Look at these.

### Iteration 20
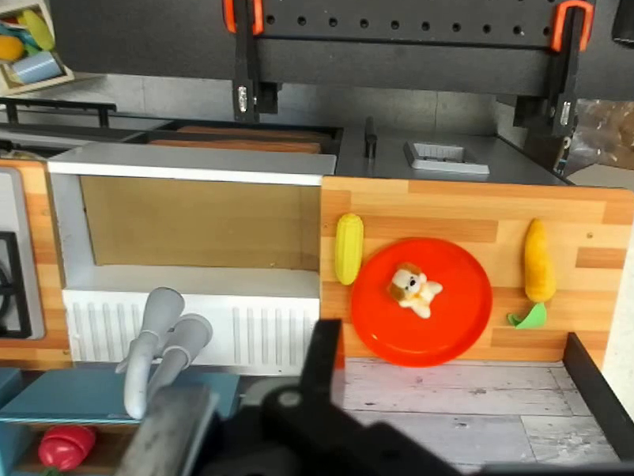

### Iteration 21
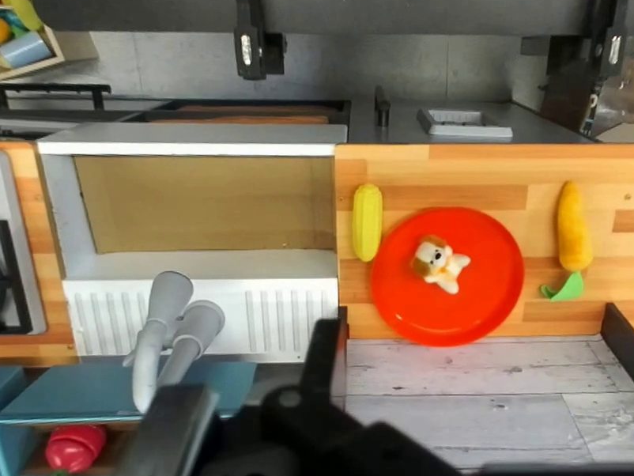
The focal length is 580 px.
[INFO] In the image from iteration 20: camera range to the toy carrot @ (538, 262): 695 millimetres
